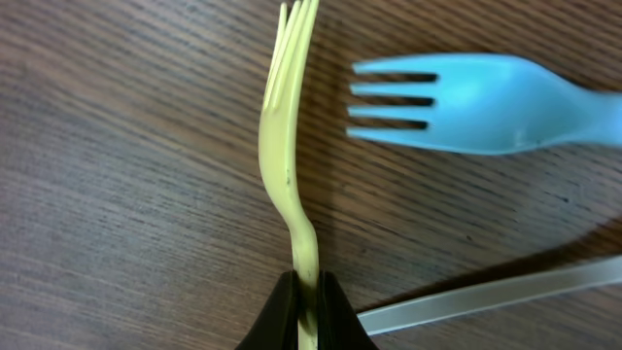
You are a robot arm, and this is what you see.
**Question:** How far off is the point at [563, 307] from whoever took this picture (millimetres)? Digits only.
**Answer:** 108

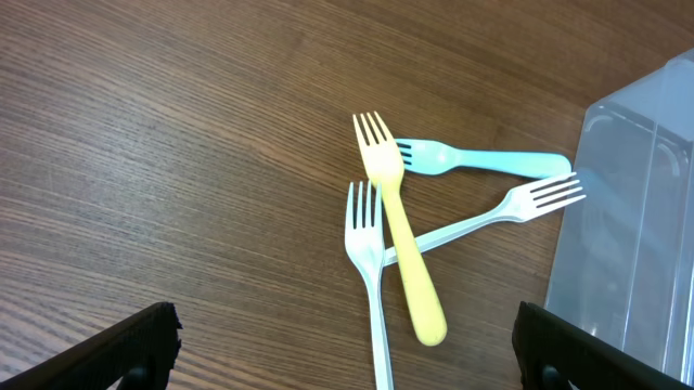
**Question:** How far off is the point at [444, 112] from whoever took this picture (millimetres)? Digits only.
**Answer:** 269

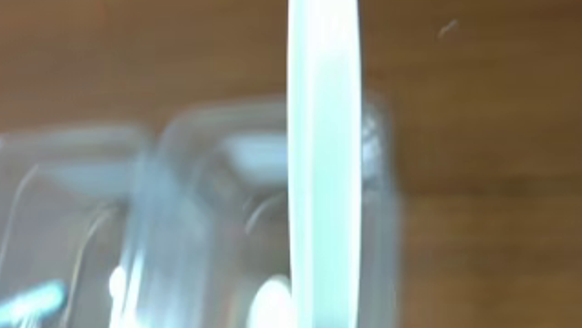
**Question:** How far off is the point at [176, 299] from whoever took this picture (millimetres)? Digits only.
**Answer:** 406

